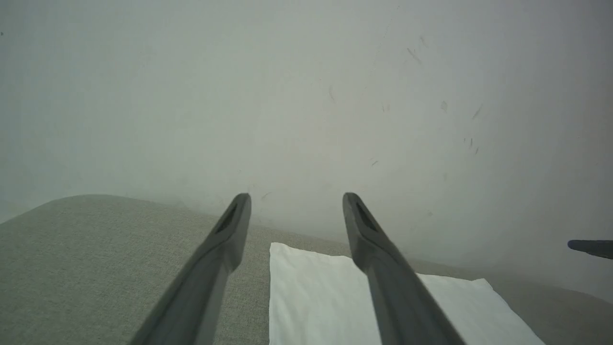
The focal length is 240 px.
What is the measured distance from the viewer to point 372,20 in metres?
0.36

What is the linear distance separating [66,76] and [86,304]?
17.06 inches

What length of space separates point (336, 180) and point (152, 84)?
382mm

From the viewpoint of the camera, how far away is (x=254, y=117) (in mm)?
430

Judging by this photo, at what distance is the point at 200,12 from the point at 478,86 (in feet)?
1.54

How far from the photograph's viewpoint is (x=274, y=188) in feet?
1.59

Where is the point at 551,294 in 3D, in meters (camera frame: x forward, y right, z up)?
(0.316, 0.358, -0.187)

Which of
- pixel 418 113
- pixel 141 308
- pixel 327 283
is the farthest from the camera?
pixel 418 113

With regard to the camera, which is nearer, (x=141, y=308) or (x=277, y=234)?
(x=141, y=308)

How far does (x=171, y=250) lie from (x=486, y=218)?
569 millimetres

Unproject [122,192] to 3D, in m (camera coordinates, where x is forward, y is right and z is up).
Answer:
(0.514, -0.407, -0.060)

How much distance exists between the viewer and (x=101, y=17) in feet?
1.22

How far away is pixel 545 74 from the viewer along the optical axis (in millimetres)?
370

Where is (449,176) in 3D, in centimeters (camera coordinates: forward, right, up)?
(44.6, 27.7, -2.0)

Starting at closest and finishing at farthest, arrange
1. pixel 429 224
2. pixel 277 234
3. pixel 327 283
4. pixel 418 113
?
pixel 327 283, pixel 277 234, pixel 418 113, pixel 429 224

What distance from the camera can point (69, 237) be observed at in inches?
10.95

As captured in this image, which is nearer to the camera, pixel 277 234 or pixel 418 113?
pixel 277 234

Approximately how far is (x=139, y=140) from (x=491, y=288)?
63.9 centimetres

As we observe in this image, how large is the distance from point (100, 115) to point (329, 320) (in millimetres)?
535

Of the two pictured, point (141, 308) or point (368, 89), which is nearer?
point (141, 308)

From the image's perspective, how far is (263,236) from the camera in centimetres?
33.7

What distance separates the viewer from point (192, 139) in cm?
45.6

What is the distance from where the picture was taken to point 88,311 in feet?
0.65
